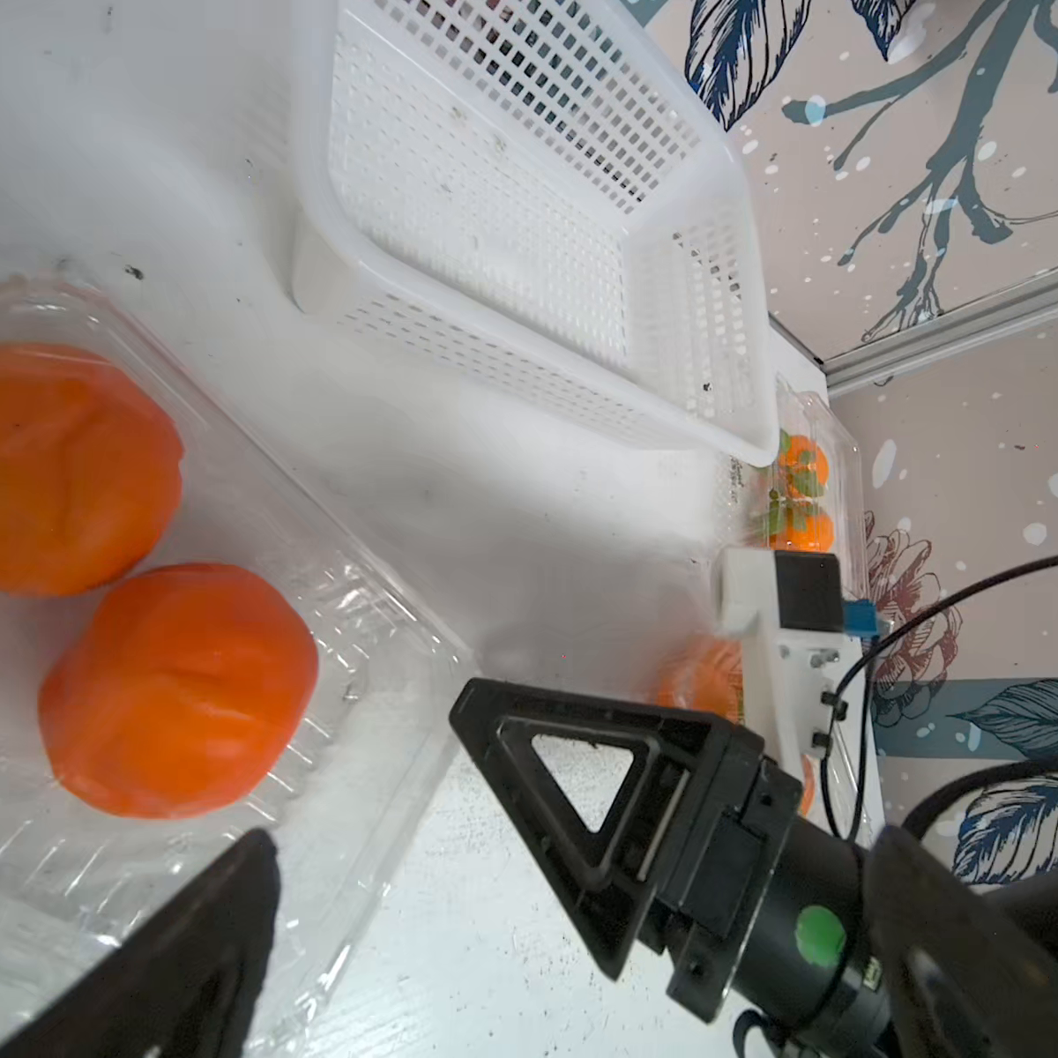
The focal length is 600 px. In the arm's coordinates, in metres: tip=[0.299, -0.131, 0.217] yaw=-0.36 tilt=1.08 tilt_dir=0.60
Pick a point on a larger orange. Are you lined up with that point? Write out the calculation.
Larger orange: at (23, 472)
Going straight down, the gripper lands at: (243, 799)
Error right in the image ≈ -0.072 m
Error up in the image ≈ 0.082 m
Image right, in the arm's axes = (cos(yaw), sin(yaw)) = (cos(-0.36), sin(-0.36)) = (0.936, -0.352)
Image up, in the arm's axes = (-sin(yaw), cos(yaw)) = (0.352, 0.936)
Move = error right × image right + error up × image up = -0.072 × (0.936, -0.352) + 0.082 × (0.352, 0.936) = (-0.039, 0.102) m
New position = tip + move = (0.299, -0.131) + (-0.039, 0.102) = (0.260, -0.029) m
Length of the move = √((-0.039)² + 0.102²) = 0.109 m
Lined up (within 0.02 m)? 0.109 ≥ 0.02, so no
